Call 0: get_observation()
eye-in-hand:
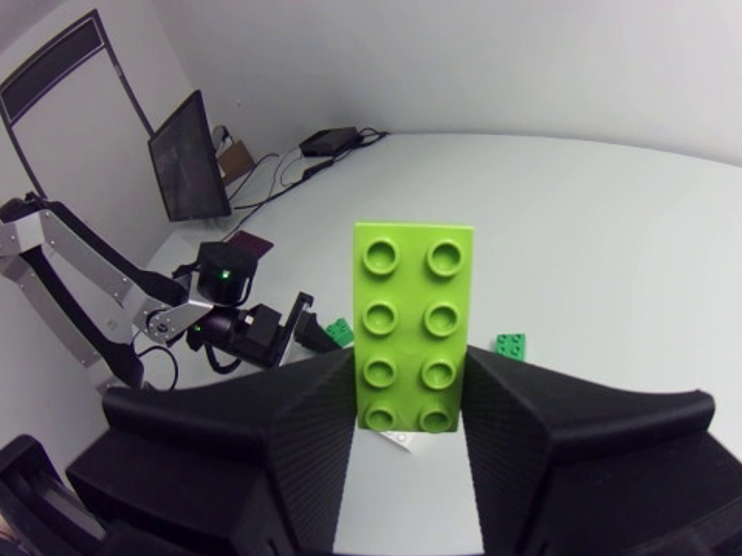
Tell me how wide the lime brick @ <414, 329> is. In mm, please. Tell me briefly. My estimate is 32 mm.
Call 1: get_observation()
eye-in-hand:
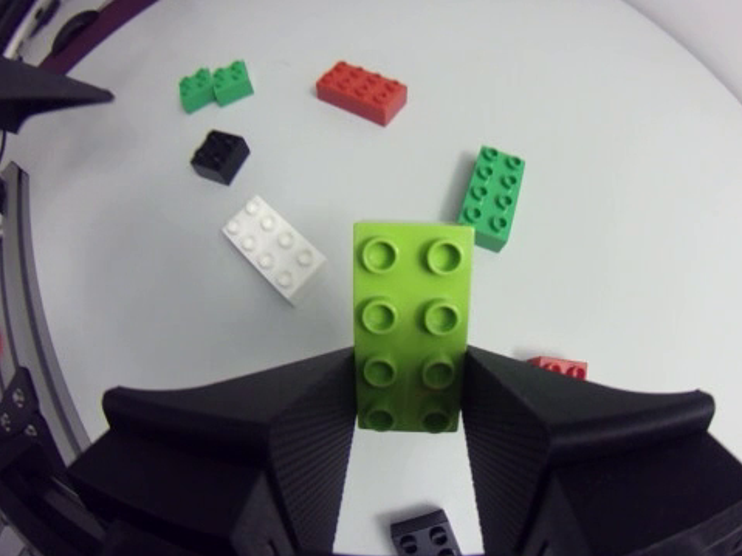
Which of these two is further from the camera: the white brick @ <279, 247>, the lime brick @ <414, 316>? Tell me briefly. The white brick.
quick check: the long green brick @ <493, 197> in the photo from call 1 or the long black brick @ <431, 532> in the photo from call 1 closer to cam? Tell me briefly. The long black brick, by the look of it.
